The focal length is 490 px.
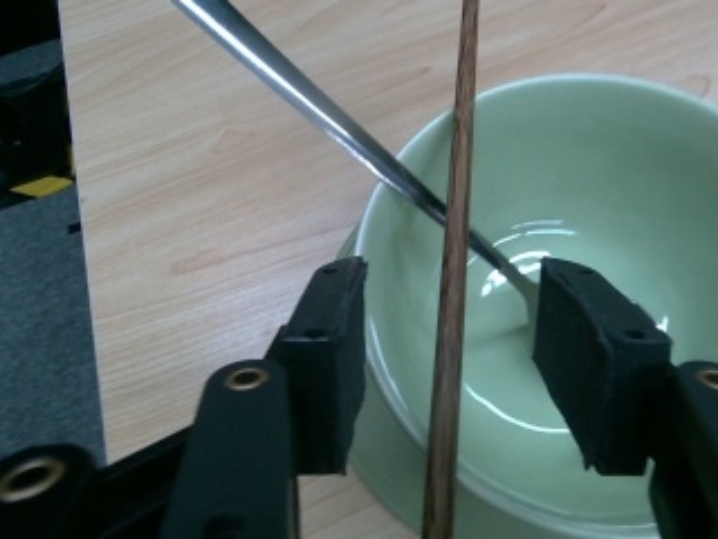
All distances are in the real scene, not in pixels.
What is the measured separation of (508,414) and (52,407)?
0.971 m

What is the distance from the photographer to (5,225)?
3.565 ft

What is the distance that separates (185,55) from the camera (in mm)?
269

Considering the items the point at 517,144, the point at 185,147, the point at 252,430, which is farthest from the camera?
the point at 185,147

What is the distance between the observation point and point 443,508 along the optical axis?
7.5cm

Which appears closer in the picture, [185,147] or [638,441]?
[638,441]

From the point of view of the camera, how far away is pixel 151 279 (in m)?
0.217

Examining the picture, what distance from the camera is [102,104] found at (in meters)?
0.264

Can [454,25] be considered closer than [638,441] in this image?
No

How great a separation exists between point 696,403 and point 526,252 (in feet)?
0.407

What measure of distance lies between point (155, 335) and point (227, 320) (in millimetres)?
30

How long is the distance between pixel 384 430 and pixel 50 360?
0.969m

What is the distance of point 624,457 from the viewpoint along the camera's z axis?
7.3 cm

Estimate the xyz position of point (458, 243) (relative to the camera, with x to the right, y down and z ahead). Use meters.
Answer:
(0.024, -0.006, 0.116)

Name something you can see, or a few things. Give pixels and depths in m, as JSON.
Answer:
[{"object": "silver metal spoon", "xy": [297, 95], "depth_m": 0.123}, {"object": "pale green ceramic bowl", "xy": [714, 203], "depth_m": 0.135}, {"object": "thin brown wooden chopstick", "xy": [452, 270], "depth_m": 0.113}]

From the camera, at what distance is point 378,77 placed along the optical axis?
24.2cm

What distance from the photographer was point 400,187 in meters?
0.134

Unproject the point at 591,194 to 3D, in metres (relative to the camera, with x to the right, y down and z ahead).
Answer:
(0.081, -0.026, 0.163)
